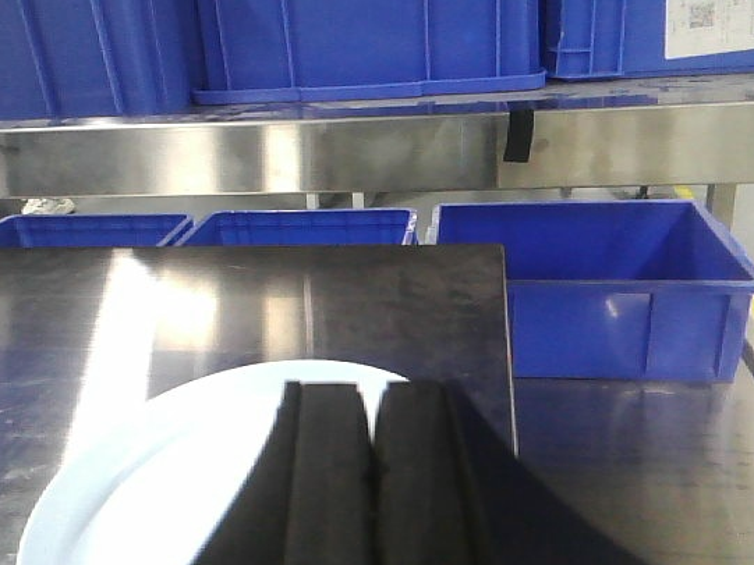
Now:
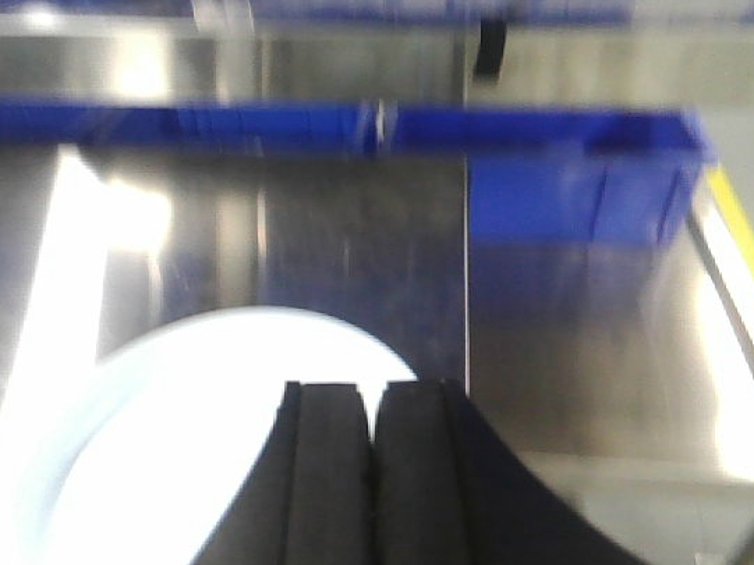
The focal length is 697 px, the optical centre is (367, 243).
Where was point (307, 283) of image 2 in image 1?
[348, 347]
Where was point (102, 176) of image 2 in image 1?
[155, 263]
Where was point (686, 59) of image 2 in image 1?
[715, 134]
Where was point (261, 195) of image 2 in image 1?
[303, 275]
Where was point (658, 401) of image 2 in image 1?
[739, 539]
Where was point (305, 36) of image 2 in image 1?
[346, 129]
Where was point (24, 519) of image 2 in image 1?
[46, 548]
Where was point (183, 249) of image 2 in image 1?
[228, 324]
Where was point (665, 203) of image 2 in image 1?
[718, 331]
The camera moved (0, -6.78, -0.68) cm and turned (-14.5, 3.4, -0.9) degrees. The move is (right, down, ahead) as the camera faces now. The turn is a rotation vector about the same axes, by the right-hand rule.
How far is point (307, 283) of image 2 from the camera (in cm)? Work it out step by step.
In image 1: (348, 347)
Lens distortion: small
Without the rotation = (348, 347) rotated by (14.5, -3.4, 0.9) degrees = (306, 169)
Shift in y = 169 - 283 = -114 px
Pixels from centre = 169 - 243 = -74 px
Depth = (focal length · move down - pixels from centre · move ahead) / shift = (697 · (-6.78) - (-74) · (-0.68)) / (-114) = (-4725.66 - 50.32) / (-114) = -4775.98 / (-114) = 41.9 cm
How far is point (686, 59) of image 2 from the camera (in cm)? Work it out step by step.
In image 1: (715, 134)
Lens distortion: small
Without the rotation = (715, 134) rotated by (14.5, -3.4, 0.9) degrees = (691, -47)
Shift in y = -47 - 59 = -106 px
Pixels from centre = -47 - 243 = -290 px
Depth = (focal length · move down - pixels from centre · move ahead) / shift = (697 · (-6.78) - (-290) · (-0.68)) / (-106) = (-4725.66 - 197.2) / (-106) = -4922.86 / (-106) = 46.4 cm
